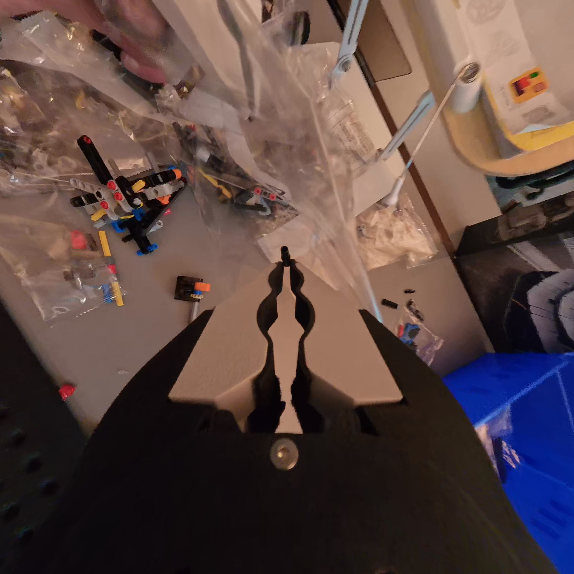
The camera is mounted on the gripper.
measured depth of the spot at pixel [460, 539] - 1.5 inches
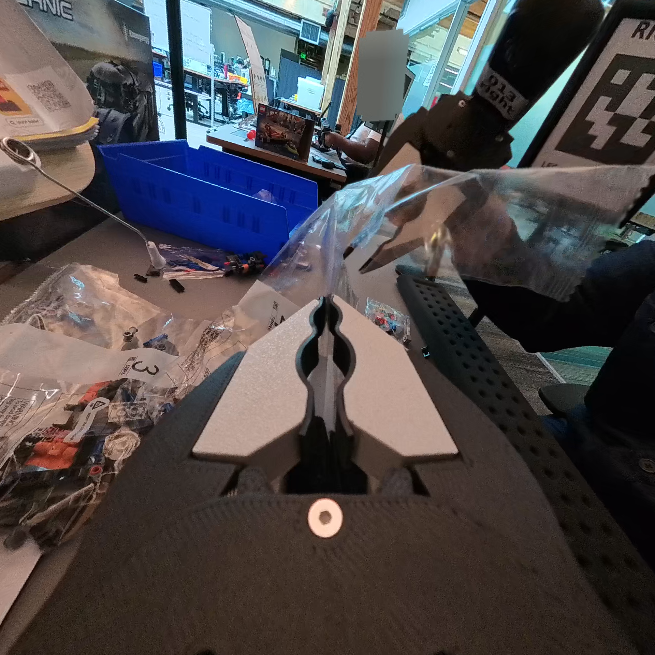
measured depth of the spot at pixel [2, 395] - 7.4 inches
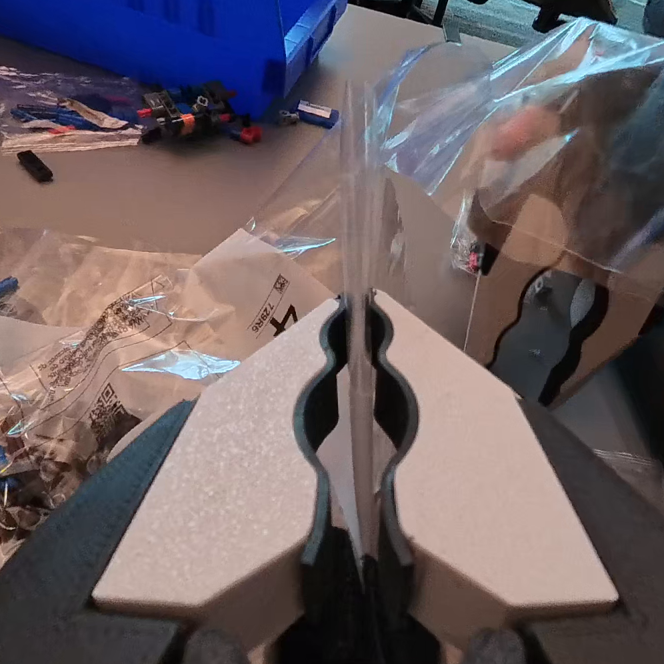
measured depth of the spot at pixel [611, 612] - 2.3 inches
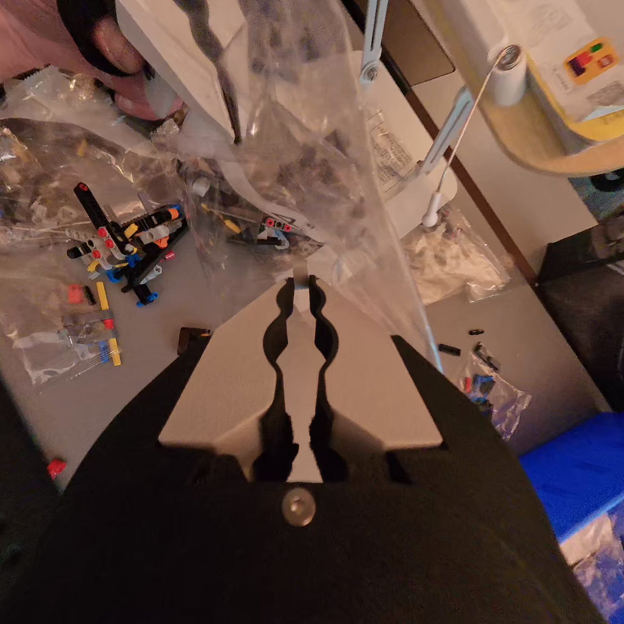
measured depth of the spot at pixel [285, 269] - 11.0 inches
